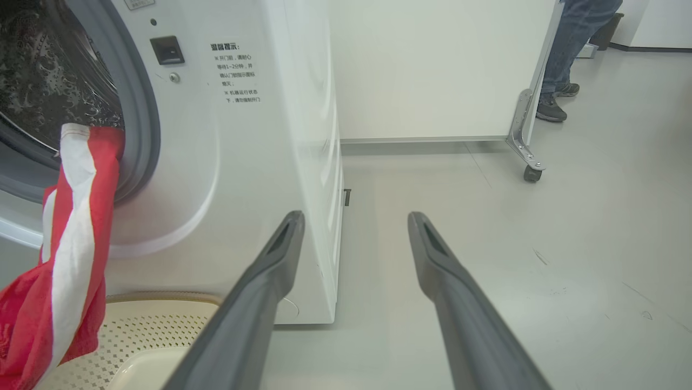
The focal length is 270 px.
From where the picture was taken, point 391,190 is about 73.2 cm away.
Of the two, point 419,203 and point 148,327, the farther is point 419,203.
The estimated distance from point 514,43 to point 398,312 is 69.8 cm.
Point 345,46 and point 419,203 are 44.0 cm apart.
Point 202,150 lies at roughly 24.6 cm from the camera.
In camera coordinates, point 345,46 has a depth of 67.2 cm.
